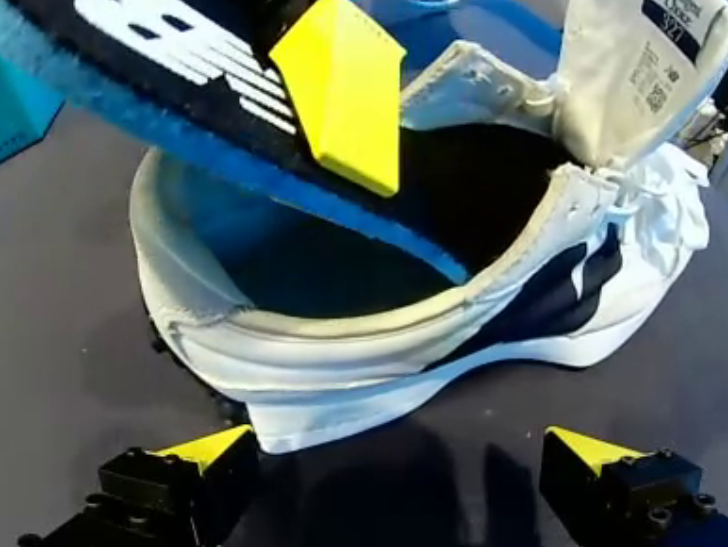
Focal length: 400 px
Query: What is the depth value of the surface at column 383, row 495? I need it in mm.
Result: 150 mm.
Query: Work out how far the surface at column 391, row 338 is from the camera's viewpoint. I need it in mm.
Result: 101 mm.
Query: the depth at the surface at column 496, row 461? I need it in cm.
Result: 15.5 cm.
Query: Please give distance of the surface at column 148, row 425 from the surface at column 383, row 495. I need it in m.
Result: 0.118 m.
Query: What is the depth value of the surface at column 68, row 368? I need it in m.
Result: 0.181 m.
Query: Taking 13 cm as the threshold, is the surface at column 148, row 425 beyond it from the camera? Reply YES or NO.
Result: YES.
